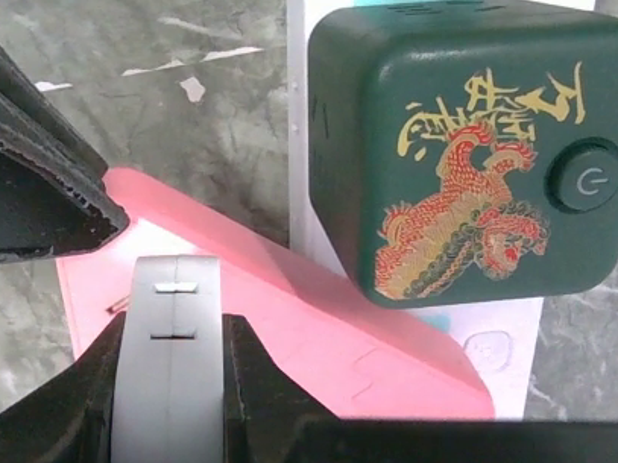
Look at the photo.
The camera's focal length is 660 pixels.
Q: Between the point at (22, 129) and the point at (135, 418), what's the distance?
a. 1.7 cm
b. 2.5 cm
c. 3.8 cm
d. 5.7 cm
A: d. 5.7 cm
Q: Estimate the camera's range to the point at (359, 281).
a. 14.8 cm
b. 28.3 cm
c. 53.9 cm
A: a. 14.8 cm
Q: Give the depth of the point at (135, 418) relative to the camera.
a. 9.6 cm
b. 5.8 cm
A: a. 9.6 cm
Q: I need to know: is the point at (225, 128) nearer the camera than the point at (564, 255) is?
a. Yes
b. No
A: b. No
